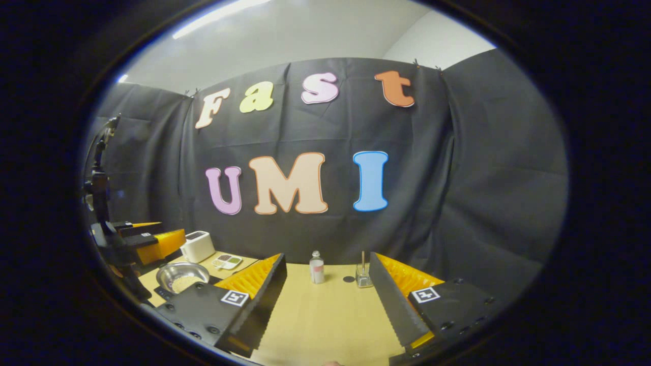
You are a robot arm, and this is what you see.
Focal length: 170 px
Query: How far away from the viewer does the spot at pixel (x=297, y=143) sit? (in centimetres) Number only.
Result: 72.9
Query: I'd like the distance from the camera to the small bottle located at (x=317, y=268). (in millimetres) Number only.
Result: 591
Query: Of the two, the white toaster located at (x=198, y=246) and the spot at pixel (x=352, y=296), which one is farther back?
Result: white toaster located at (x=198, y=246)
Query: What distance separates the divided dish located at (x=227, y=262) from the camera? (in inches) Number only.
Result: 27.4
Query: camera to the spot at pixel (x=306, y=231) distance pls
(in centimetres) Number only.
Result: 75.8
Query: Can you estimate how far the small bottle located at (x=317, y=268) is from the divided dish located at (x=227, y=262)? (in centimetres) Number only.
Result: 53.2
